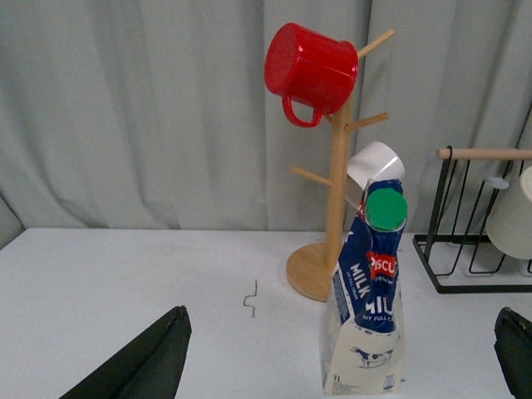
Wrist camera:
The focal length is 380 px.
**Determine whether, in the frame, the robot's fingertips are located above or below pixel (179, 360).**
The robot's fingertips appear above pixel (179, 360) in the frame.

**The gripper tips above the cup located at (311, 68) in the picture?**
No.

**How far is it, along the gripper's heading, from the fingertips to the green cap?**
About 149 mm.

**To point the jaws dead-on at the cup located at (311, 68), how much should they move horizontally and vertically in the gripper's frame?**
Shift 1 mm to the right and 28 mm up.

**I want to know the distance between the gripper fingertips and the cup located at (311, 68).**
I estimate 296 mm.

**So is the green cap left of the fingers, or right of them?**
I'd say right.

